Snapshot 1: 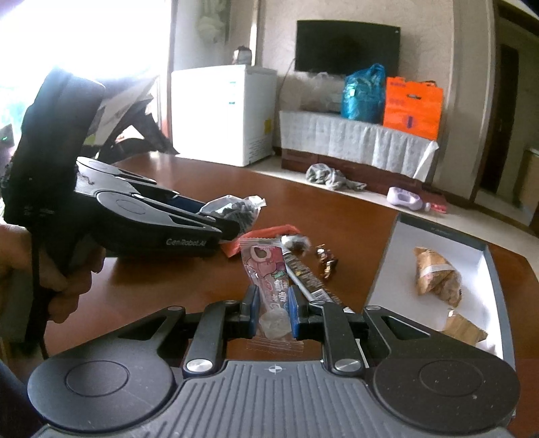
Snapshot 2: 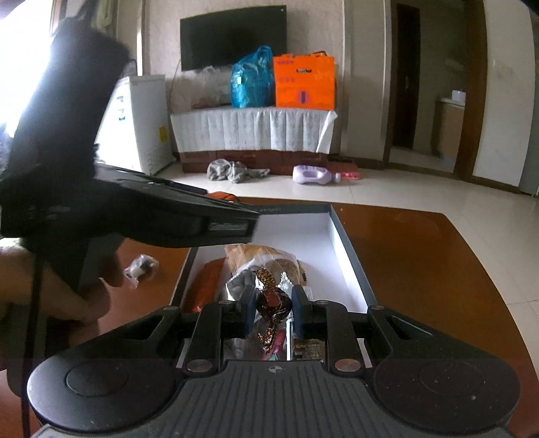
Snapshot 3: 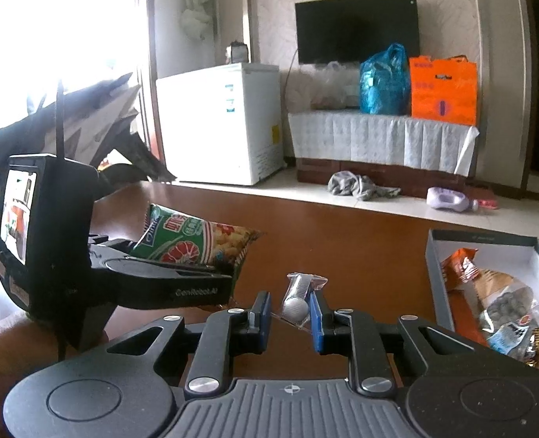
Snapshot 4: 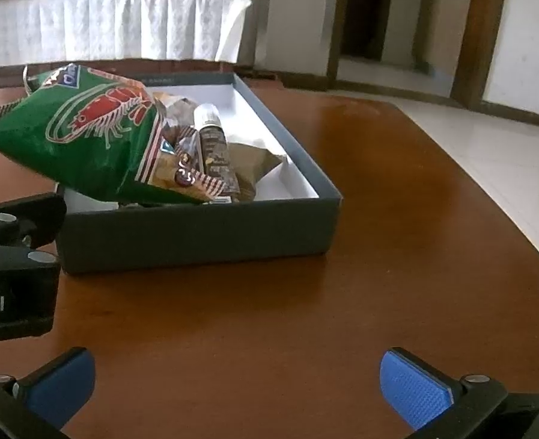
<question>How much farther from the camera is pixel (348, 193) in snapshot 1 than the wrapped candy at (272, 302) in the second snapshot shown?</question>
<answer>1.478 m</answer>
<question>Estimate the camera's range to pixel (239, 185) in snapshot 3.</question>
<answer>About 2.003 m</answer>
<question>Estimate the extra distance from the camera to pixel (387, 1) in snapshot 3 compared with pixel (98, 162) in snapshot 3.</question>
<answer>About 0.397 m</answer>
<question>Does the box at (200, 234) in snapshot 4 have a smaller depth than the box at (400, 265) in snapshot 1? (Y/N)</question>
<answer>Y</answer>
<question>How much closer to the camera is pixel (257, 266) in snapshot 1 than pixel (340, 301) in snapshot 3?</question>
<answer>0.146 m</answer>
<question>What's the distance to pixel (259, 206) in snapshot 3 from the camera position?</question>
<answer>About 0.516 m</answer>
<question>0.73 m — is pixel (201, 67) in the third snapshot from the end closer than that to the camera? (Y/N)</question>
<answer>N</answer>
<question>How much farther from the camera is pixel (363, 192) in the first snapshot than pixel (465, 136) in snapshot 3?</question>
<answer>0.392 m</answer>
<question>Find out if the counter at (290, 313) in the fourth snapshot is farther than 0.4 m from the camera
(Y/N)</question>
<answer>N</answer>
